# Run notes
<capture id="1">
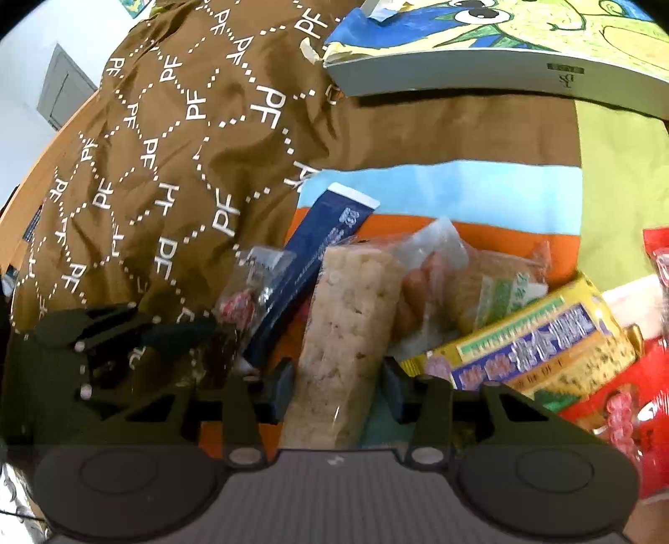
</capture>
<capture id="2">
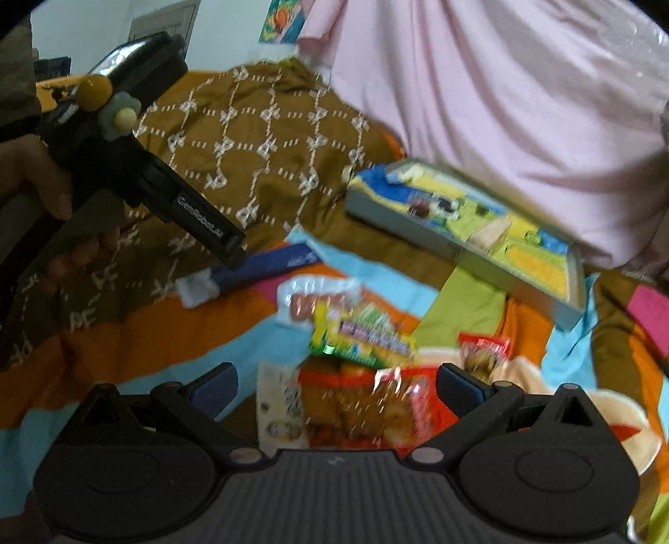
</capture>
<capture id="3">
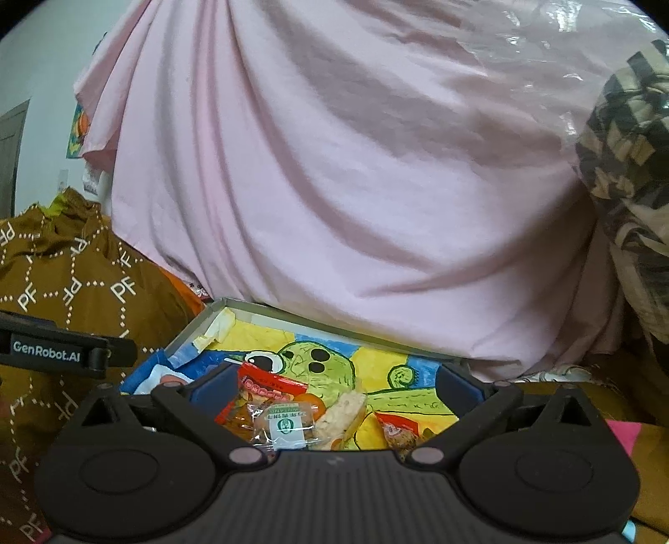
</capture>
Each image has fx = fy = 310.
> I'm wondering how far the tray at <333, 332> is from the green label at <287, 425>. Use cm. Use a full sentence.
From the green label at <287, 425> to the tray at <333, 332> it is 19.6 centimeters.
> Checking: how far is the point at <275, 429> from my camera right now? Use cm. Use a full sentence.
Along the camera's viewing axis, the point at <275, 429> is 22.1 centimeters out.
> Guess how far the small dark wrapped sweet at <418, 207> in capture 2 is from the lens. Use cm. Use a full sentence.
The small dark wrapped sweet at <418, 207> in capture 2 lies at roughly 44.1 centimeters from the camera.
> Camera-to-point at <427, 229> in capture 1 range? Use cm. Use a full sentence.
The point at <427, 229> in capture 1 lies at roughly 16.8 centimeters from the camera.
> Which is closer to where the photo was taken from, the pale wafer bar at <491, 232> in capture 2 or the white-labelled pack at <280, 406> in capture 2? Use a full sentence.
Of the pale wafer bar at <491, 232> in capture 2 and the white-labelled pack at <280, 406> in capture 2, the lower depth value goes to the white-labelled pack.
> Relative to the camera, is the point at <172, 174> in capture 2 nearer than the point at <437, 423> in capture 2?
Yes
